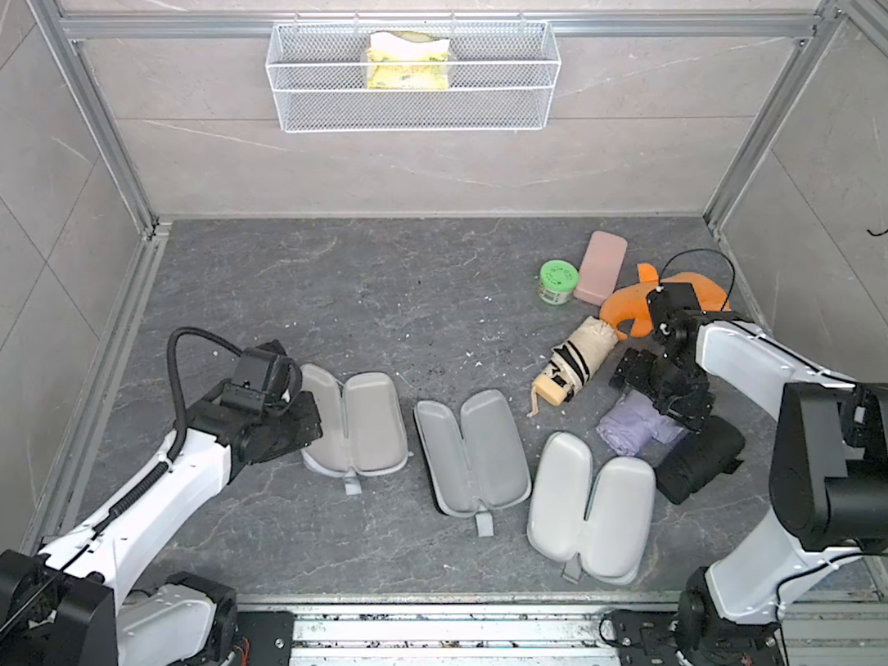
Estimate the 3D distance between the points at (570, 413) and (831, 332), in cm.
45.0
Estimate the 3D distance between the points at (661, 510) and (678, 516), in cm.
2.3
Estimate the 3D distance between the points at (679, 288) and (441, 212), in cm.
57.0
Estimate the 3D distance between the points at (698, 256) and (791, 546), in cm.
75.4
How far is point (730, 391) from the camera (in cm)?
98.2
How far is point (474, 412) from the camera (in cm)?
95.1
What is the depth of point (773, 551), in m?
0.553
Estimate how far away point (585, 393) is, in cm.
97.3
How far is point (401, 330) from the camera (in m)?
1.056
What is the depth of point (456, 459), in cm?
90.1
